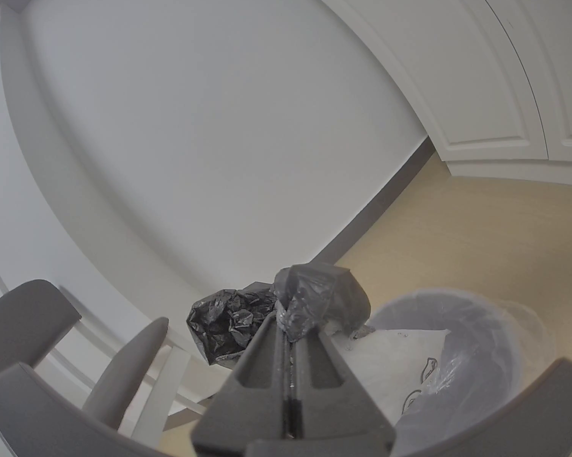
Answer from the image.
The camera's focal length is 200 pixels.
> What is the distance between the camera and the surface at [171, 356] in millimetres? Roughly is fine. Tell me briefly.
The range from the camera to the surface at [171, 356] is 305mm.
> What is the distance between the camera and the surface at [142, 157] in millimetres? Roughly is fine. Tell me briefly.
The range from the camera to the surface at [142, 157] is 603mm.
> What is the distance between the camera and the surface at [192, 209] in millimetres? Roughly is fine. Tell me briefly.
The range from the camera to the surface at [192, 209] is 686mm.
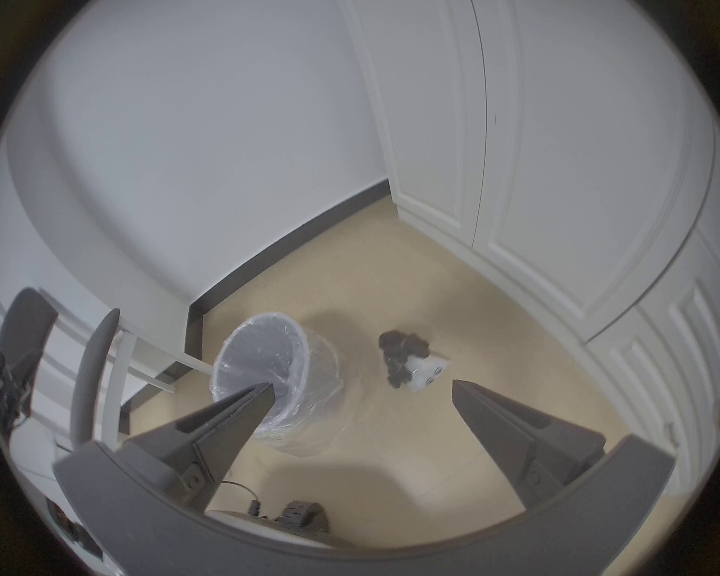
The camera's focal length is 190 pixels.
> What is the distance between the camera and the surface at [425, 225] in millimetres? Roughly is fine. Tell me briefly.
The range from the camera to the surface at [425, 225] is 702mm.
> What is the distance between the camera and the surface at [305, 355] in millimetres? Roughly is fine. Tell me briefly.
The range from the camera to the surface at [305, 355] is 299mm.
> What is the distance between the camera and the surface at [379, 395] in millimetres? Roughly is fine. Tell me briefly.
The range from the camera to the surface at [379, 395] is 451mm.
